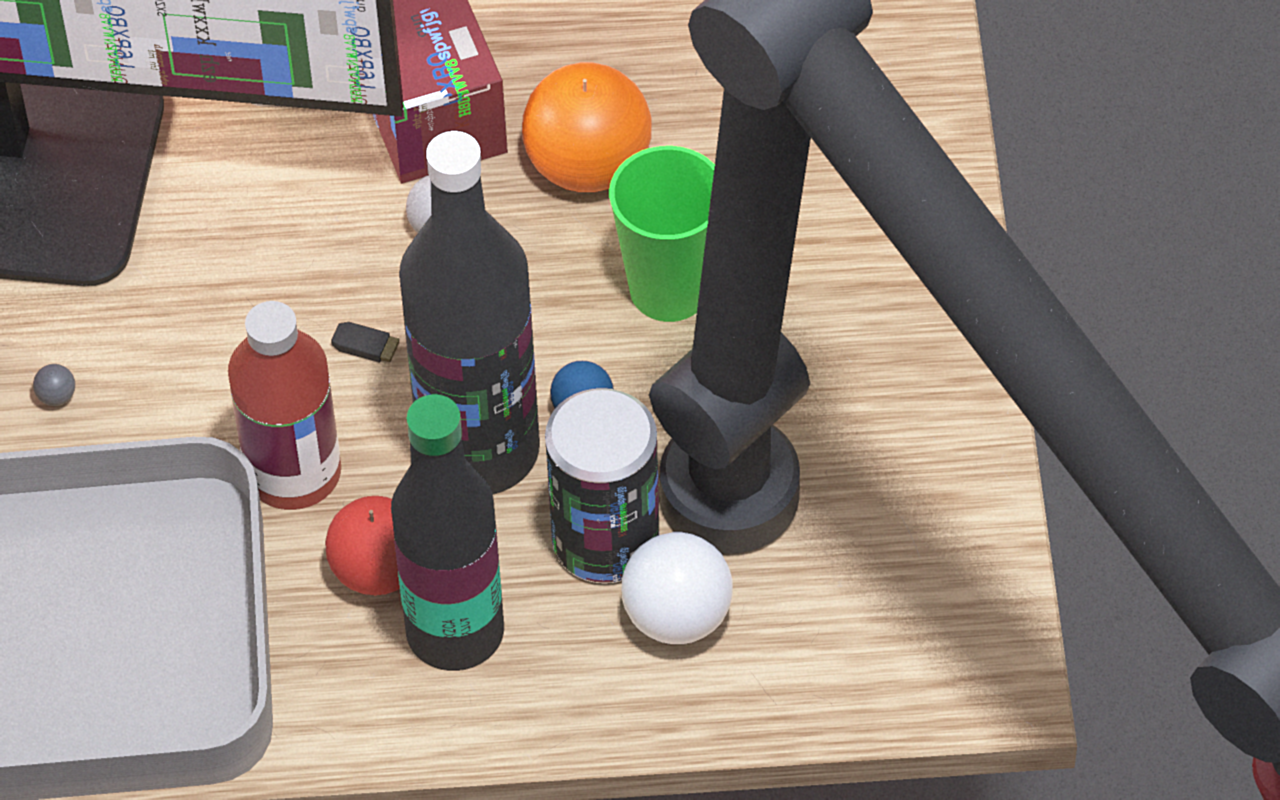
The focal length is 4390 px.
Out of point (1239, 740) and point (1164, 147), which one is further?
point (1164, 147)

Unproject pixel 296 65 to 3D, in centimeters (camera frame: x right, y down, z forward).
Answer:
(-21.2, -20.7, 271.3)

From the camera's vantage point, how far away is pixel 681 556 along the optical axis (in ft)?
8.539

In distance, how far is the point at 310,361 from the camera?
261.3 centimetres

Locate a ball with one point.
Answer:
[54, 384]

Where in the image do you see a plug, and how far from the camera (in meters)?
[364,342], 2.763 meters

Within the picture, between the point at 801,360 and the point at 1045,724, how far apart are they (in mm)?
261

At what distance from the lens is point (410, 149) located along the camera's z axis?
2816mm

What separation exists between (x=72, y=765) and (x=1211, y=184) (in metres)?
1.719

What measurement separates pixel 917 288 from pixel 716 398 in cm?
26.9

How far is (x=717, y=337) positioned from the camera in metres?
2.513

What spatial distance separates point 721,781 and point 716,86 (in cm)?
51.0

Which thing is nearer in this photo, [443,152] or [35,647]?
[443,152]

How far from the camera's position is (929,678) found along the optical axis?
8.629 feet

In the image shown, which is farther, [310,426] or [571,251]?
[571,251]

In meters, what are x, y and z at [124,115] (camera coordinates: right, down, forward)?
(-0.336, -0.186, 2.865)

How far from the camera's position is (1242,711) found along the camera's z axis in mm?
2259

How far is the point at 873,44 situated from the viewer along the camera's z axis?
2900mm

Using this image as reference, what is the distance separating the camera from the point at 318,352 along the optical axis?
8.612 ft
